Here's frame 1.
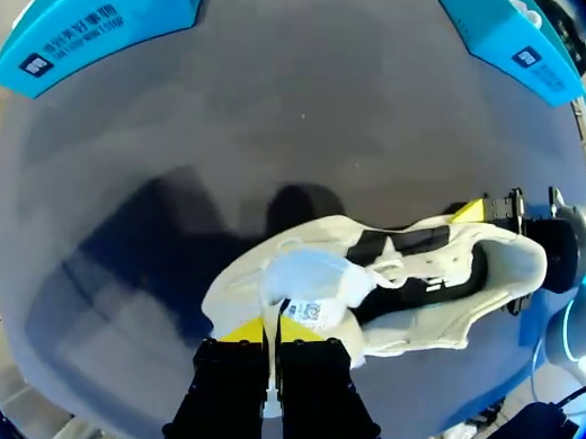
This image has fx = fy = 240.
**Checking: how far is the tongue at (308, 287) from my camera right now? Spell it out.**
Five inches

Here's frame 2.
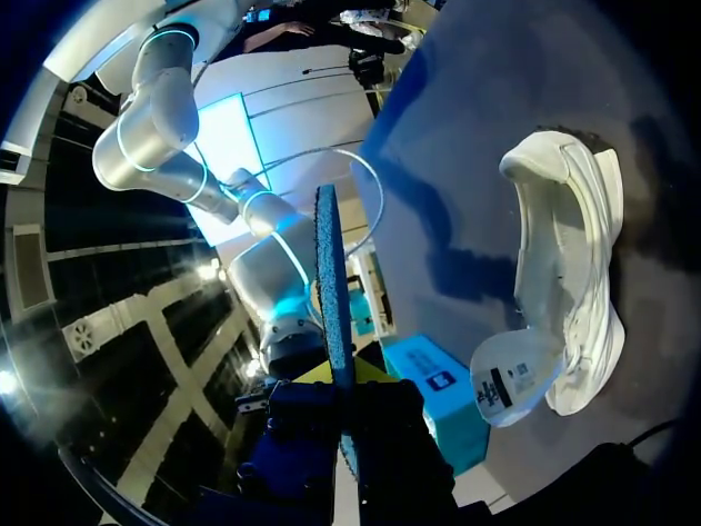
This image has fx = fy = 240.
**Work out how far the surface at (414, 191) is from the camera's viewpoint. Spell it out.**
Nineteen inches

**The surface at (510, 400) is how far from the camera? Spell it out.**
Five inches

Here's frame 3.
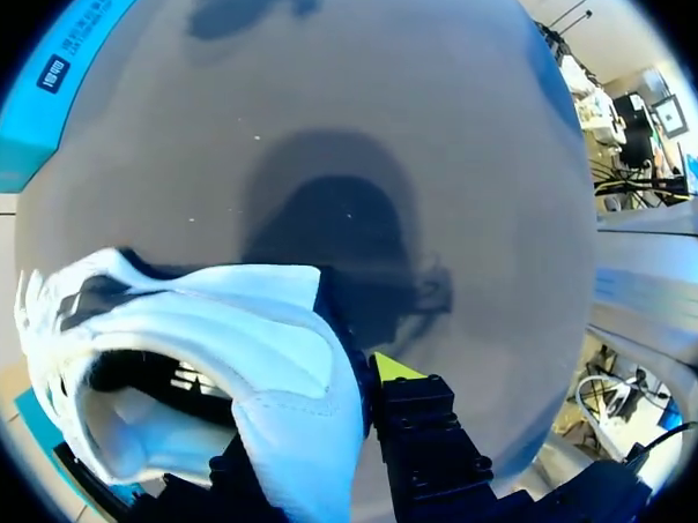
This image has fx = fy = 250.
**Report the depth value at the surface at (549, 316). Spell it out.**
Six inches

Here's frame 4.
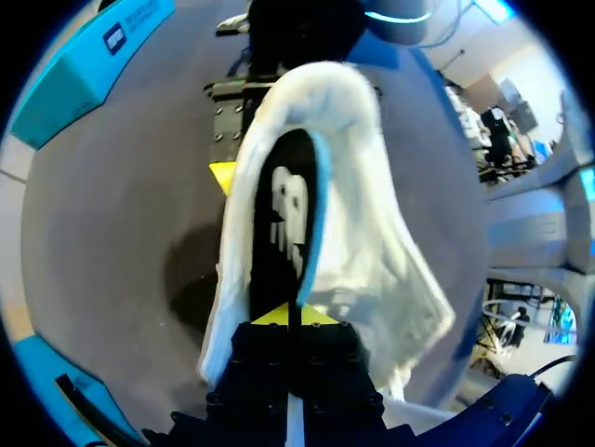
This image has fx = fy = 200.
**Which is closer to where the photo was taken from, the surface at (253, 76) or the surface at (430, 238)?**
The surface at (253, 76)

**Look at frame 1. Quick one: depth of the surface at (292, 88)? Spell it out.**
Eight inches

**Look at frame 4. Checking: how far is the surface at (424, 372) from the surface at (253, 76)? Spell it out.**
Sixteen inches

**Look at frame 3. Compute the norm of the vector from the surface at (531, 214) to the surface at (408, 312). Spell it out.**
Five inches

